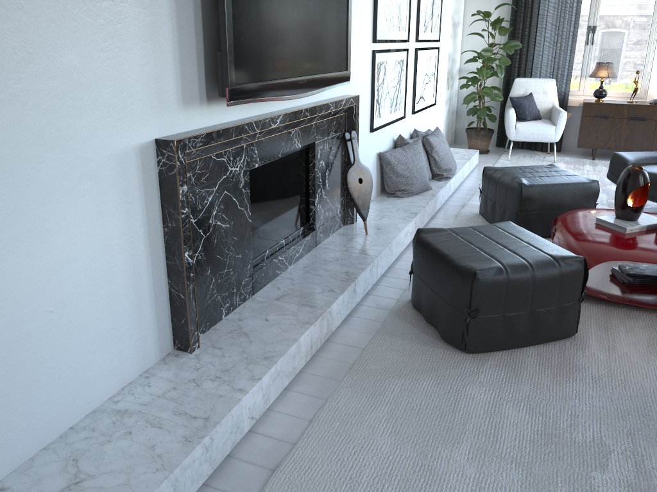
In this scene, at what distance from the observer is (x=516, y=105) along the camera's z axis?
6.06 metres

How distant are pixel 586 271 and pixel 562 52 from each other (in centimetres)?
460

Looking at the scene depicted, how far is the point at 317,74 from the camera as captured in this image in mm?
2601

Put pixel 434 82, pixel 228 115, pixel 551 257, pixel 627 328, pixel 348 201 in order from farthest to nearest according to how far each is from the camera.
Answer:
pixel 434 82 > pixel 348 201 > pixel 627 328 > pixel 551 257 > pixel 228 115

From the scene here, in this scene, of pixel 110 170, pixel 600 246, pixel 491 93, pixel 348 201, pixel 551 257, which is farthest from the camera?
pixel 491 93

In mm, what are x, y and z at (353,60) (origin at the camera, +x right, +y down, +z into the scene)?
(144, -951, 3318)

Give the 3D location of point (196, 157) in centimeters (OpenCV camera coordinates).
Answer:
(-46, -23, 196)

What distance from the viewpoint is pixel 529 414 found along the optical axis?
1954 millimetres

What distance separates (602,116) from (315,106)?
14.2 feet

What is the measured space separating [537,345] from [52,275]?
6.14 feet

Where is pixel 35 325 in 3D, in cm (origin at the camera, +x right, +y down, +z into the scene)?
(-76, 27, 148)

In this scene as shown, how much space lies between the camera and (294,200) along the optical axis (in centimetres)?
285

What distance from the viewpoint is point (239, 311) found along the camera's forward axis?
234 centimetres

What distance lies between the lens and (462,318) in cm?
229

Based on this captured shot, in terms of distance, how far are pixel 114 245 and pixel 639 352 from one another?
2072 millimetres

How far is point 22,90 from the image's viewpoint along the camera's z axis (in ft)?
4.47

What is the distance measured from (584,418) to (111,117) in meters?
1.81

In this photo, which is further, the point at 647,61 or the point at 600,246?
the point at 647,61

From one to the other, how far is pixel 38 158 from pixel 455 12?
5636 mm

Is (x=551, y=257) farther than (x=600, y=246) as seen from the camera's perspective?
No

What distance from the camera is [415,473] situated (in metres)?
1.68

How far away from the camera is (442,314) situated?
241 cm

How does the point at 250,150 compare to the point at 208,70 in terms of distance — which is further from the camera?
the point at 250,150
